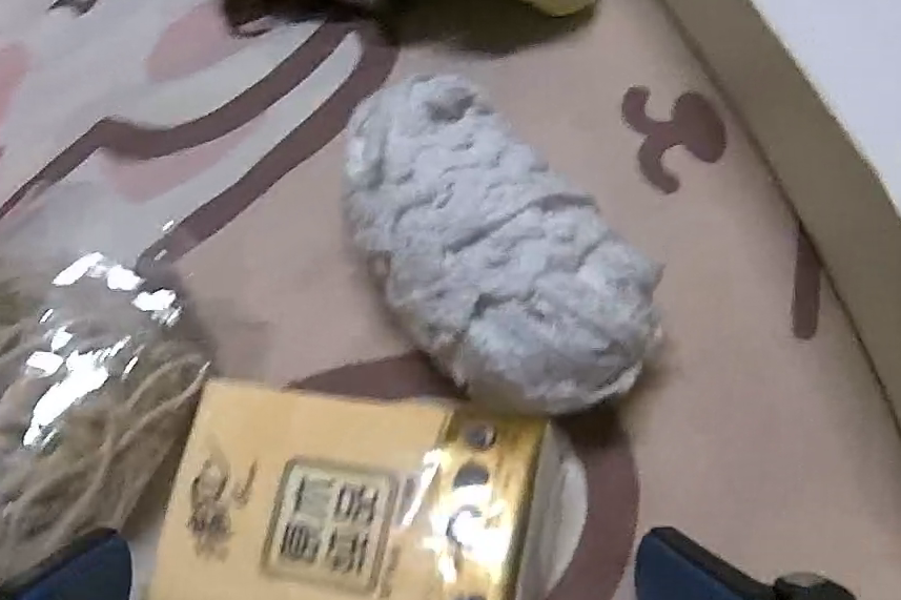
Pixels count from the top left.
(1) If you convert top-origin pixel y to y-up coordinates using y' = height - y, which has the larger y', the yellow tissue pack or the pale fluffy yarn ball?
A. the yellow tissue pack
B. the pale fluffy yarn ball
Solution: B. the pale fluffy yarn ball
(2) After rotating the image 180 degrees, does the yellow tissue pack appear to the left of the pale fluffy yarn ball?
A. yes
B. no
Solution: B. no
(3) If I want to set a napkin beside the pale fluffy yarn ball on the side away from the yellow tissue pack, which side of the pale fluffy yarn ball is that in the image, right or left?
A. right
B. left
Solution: A. right
